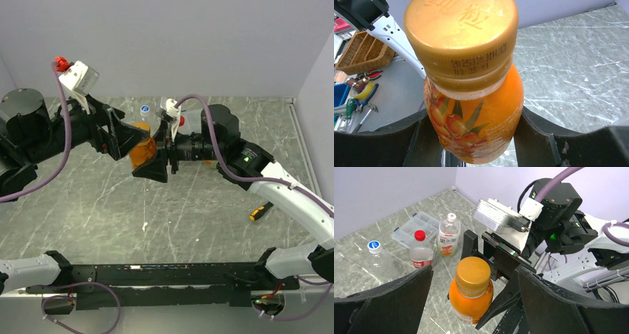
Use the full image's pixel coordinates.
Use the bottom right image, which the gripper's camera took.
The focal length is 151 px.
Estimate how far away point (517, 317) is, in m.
0.63
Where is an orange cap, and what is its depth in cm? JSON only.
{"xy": [473, 272], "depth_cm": 16.6}
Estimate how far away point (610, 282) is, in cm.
70.6
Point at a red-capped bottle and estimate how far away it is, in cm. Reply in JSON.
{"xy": [421, 254], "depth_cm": 51.9}
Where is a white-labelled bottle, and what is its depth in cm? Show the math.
Pixel: (448, 236)
Edge pixels: (438, 232), (459, 236)
Span in the image = sqrt((459 - 438)^2 + (236 - 232)^2) = 21 px
Physical span ≈ 7.9 cm
Distance from the camera = focal length * physical span / span in the image = 151 * 7.9 / 21 = 56.8 cm
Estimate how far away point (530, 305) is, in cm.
10.8
